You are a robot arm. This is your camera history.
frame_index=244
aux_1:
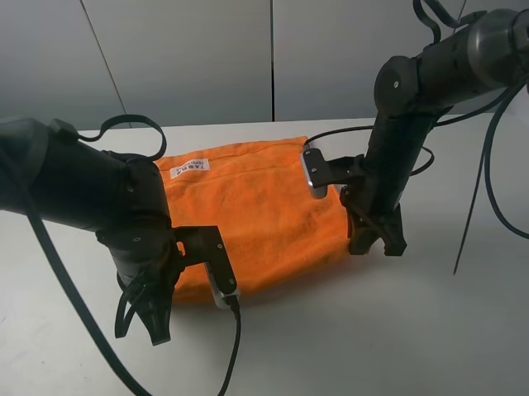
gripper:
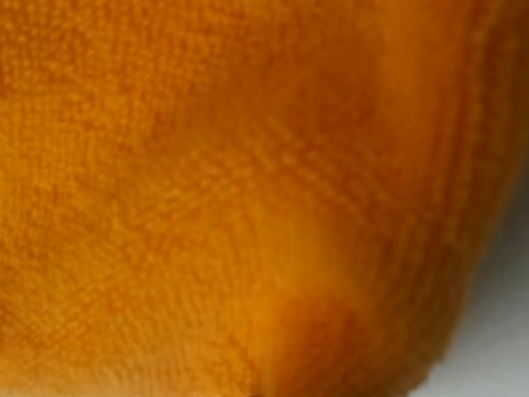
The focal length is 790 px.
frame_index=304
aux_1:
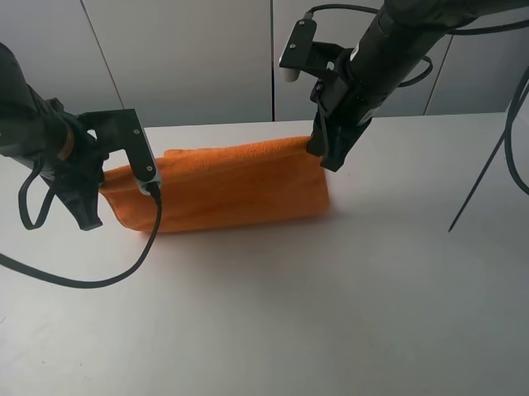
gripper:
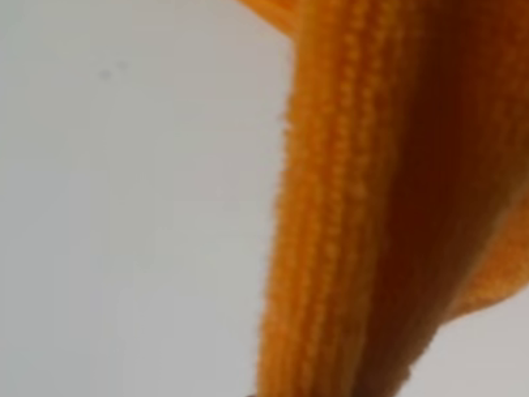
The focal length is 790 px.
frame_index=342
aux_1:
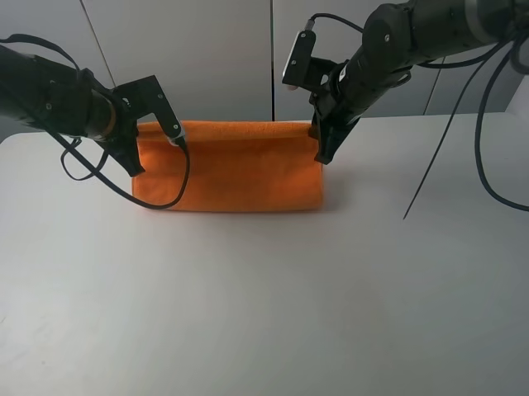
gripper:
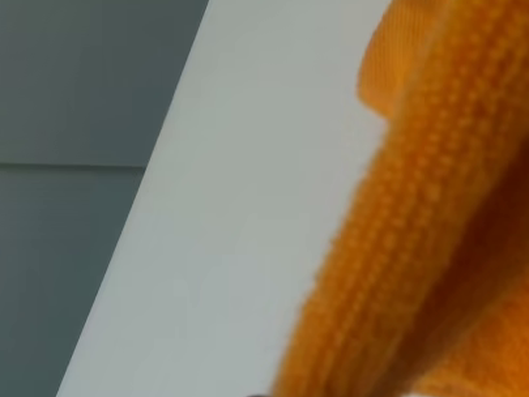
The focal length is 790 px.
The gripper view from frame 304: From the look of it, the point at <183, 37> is 26.2 centimeters from the camera.
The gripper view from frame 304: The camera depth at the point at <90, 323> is 32.6 centimeters.
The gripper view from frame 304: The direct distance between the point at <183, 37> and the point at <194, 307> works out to 9.8 centimeters.
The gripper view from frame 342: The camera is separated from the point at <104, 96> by 50.6 centimeters.
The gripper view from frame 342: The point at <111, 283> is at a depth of 36.2 centimeters.
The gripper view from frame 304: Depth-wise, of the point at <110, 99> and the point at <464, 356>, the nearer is the point at <464, 356>.
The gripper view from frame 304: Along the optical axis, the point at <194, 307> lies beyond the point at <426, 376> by 4.6 centimeters.
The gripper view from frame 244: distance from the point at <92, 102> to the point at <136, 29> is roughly 1.2 centimeters
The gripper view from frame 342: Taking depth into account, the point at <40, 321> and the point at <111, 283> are 25.8 centimeters apart.
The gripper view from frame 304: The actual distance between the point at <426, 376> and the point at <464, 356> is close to 1.5 centimeters.
